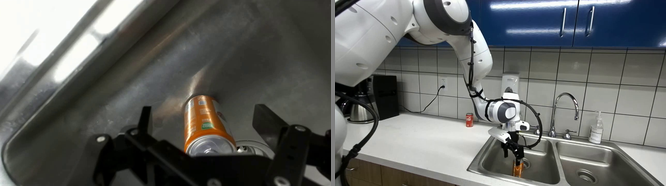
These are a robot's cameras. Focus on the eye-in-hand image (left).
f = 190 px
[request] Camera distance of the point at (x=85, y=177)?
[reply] About 3.2 inches.
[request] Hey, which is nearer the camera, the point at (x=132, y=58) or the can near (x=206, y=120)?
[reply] The can near (x=206, y=120).
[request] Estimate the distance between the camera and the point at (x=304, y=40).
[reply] About 9.6 inches.
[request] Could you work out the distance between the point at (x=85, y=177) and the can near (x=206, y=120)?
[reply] About 6.2 inches.
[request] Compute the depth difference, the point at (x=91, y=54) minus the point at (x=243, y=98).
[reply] About -5.5 inches.
